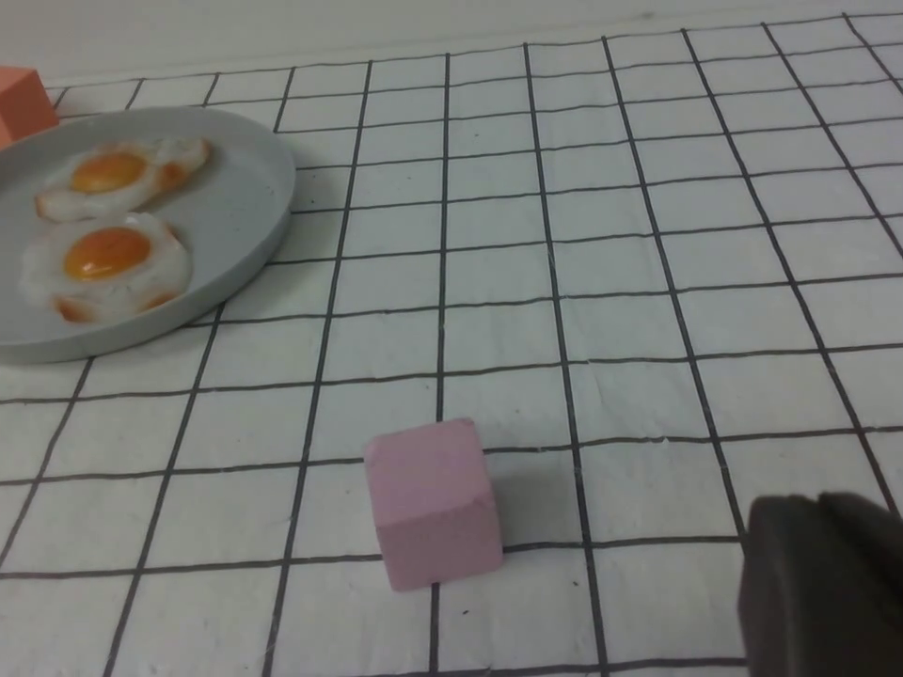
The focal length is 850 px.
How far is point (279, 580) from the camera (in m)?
0.27
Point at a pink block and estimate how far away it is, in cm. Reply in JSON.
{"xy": [427, 473], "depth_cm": 24.7}
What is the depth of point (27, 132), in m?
0.49
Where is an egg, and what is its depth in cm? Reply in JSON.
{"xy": [114, 177], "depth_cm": 43.2}
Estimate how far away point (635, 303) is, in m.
0.35
